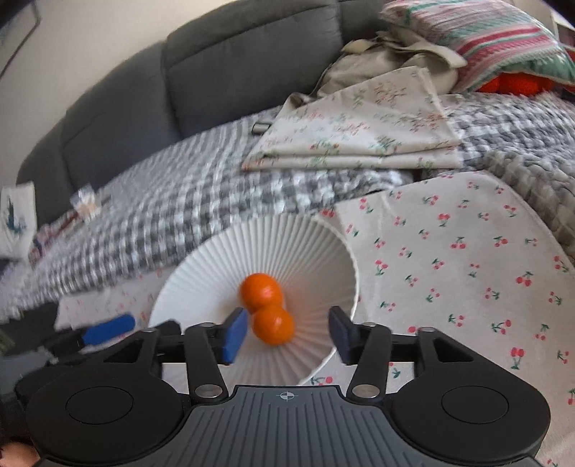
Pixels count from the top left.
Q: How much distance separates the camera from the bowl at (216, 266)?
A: about 30.7 cm
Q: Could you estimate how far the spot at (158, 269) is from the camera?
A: about 38.1 cm
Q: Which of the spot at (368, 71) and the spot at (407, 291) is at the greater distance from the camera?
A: the spot at (368, 71)
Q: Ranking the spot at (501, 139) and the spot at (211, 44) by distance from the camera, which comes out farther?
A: the spot at (211, 44)
